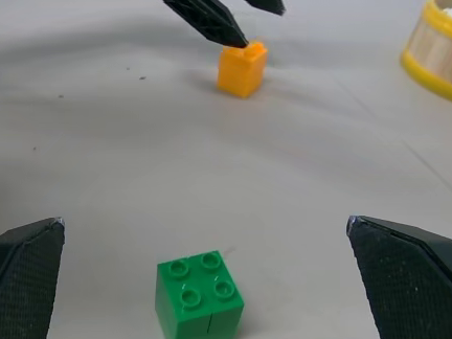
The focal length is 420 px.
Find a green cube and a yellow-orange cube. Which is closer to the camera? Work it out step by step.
Green cube: pixel (199, 300), depth: about 17.2 cm
Yellow-orange cube: pixel (241, 65), depth: about 34.5 cm
Comparison: 17.2 < 34.5
Closer: green cube
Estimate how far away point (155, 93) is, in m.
0.350
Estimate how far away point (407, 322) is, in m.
0.078
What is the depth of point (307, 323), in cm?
20.3
